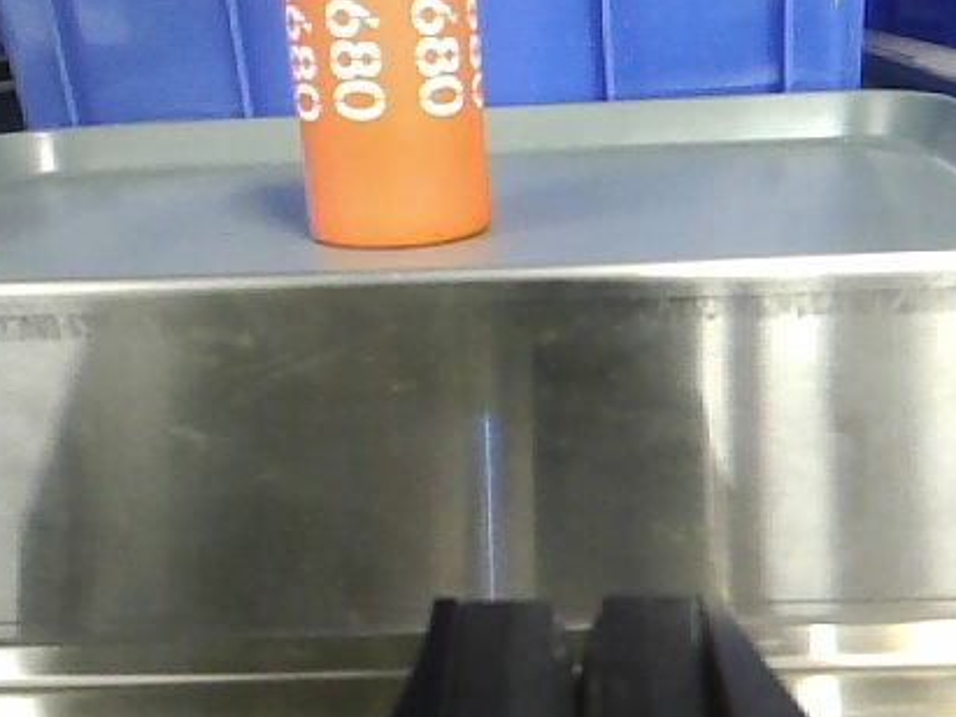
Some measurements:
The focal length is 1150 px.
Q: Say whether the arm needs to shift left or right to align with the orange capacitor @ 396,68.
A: left
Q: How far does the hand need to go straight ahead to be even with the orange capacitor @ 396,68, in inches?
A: approx. 7.3 in
